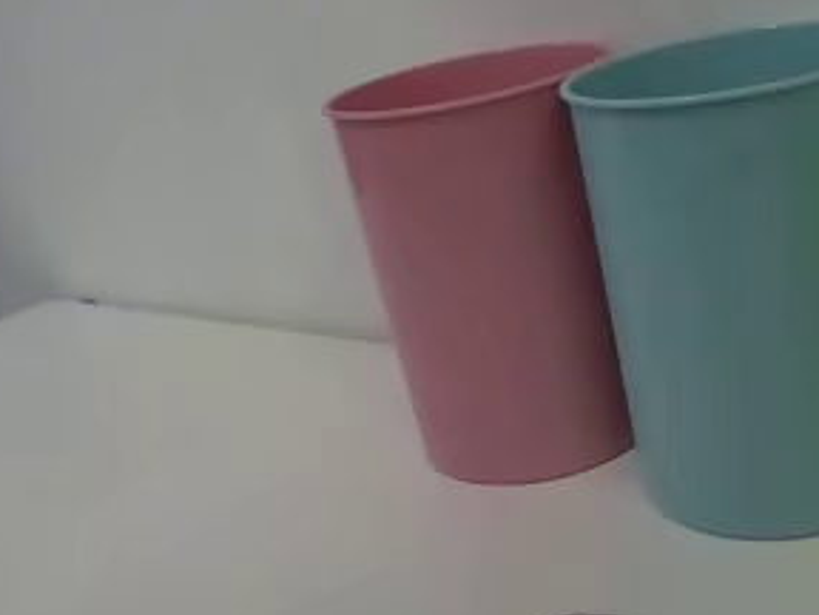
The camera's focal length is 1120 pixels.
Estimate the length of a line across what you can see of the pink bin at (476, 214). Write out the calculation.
Real size ~ 26.0 cm
Edges: (462, 57), (545, 476)
Size in the image = sqrt((545 - 462)**2 + (476 - 57)**2) = 427 px
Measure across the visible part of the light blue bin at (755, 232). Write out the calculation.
Real size ~ 26.5 cm
Edges: (728, 32), (791, 535)
Size in the image = sqrt((791 - 728)**2 + (535 - 32)**2) = 507 px
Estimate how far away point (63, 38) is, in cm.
97.1
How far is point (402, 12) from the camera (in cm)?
73.7
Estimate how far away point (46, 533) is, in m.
0.709
